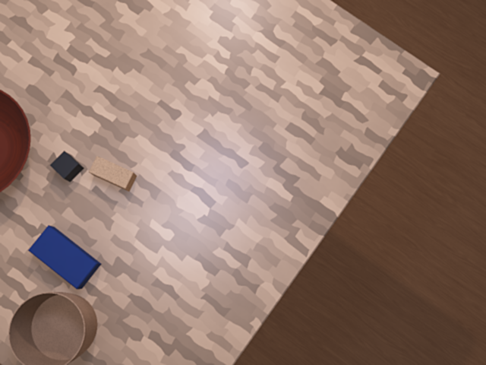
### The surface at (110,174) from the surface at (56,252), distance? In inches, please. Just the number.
5.4

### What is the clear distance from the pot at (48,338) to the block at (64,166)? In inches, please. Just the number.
6.5

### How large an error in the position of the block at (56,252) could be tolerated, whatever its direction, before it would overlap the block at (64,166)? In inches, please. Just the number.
2.8

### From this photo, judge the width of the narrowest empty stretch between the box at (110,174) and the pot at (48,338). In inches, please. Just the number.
6.6

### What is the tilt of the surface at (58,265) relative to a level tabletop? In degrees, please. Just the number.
0

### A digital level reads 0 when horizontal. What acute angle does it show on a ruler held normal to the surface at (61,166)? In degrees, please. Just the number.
90

